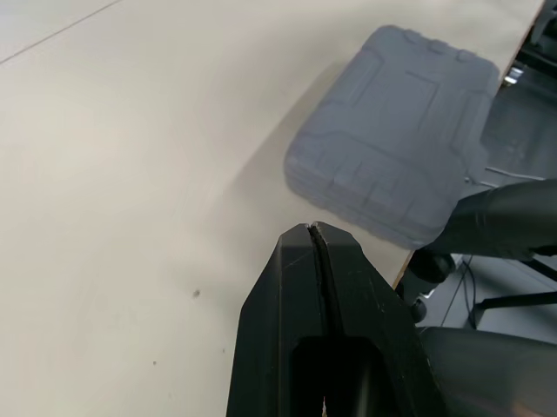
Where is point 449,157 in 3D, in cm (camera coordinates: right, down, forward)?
(12.0, -3.5, 24.1)

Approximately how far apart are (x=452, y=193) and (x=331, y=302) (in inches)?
7.88

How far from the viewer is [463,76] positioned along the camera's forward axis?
0.285 metres

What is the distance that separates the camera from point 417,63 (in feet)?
0.943

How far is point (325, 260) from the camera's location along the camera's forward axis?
0.071 metres

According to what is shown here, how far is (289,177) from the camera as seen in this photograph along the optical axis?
0.249 m

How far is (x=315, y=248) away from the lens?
77 millimetres

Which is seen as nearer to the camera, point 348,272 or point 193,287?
point 348,272

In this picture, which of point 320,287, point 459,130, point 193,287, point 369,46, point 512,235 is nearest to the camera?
point 320,287

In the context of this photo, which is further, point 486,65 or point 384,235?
point 486,65

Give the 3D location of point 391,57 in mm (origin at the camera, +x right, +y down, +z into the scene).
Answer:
(94, -127, 288)

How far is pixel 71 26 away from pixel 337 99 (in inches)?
11.08

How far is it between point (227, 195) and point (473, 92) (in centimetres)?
21.4

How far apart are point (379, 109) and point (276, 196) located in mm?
103

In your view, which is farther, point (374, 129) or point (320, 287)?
point (374, 129)

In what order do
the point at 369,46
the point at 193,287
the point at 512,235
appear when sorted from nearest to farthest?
the point at 193,287 → the point at 369,46 → the point at 512,235

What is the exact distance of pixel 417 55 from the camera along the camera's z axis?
293mm

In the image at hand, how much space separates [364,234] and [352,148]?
6.3 cm

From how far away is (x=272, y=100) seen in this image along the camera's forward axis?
29.6 cm

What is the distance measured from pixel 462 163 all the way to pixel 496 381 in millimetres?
198

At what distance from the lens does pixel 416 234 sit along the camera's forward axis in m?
0.224

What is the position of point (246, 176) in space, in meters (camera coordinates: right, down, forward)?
(-0.025, -0.023, 0.261)

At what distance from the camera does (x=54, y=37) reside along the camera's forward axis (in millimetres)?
328
